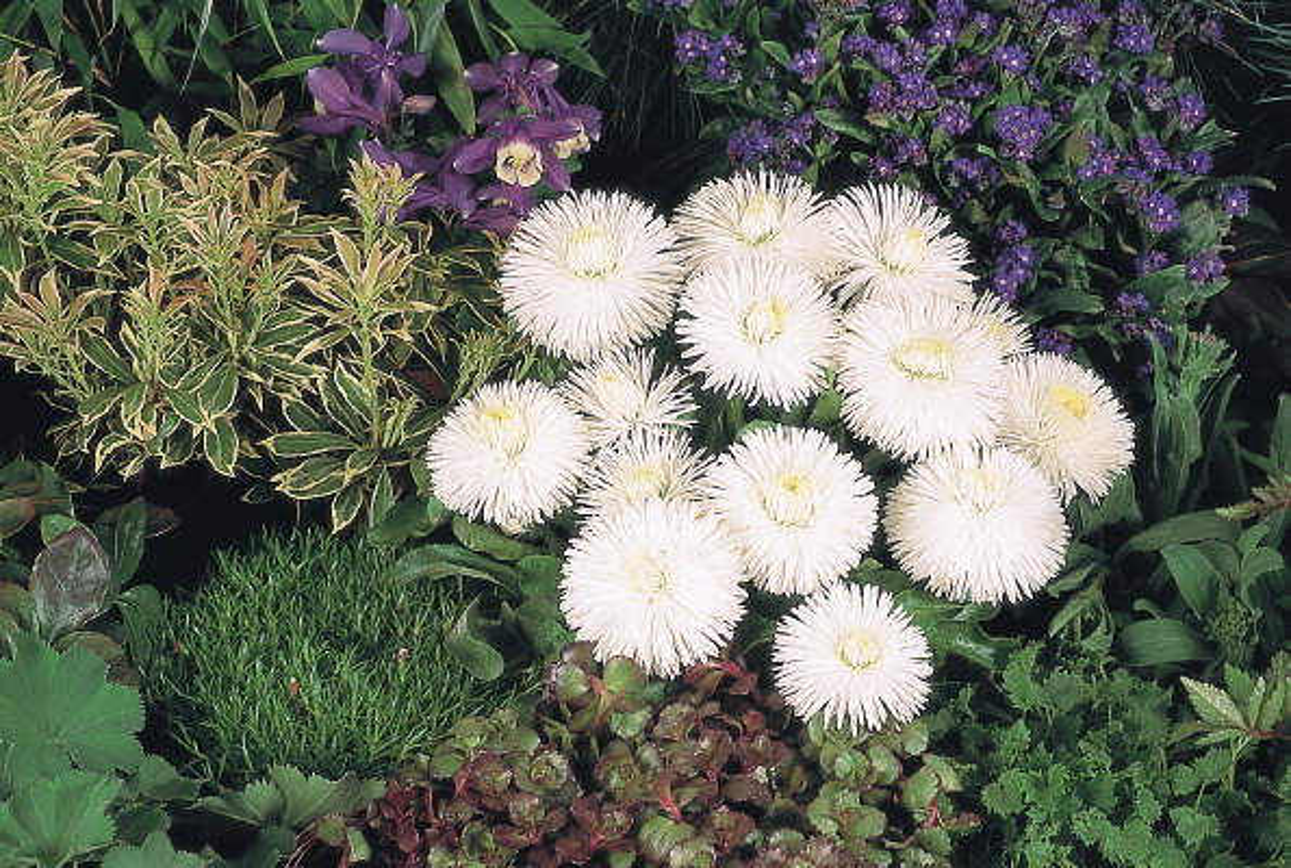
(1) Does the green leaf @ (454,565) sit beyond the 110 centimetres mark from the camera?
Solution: No
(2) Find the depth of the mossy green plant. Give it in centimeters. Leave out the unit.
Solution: 49.7
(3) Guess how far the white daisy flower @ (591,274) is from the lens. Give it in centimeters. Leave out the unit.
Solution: 46.4
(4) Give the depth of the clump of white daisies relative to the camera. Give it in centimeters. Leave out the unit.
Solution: 44.0
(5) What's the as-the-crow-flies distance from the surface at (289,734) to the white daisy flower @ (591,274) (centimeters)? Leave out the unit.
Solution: 15.9
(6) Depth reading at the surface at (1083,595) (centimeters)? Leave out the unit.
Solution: 48.8
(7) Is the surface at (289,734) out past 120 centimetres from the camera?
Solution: No
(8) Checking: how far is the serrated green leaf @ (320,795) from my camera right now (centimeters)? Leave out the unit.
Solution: 44.1
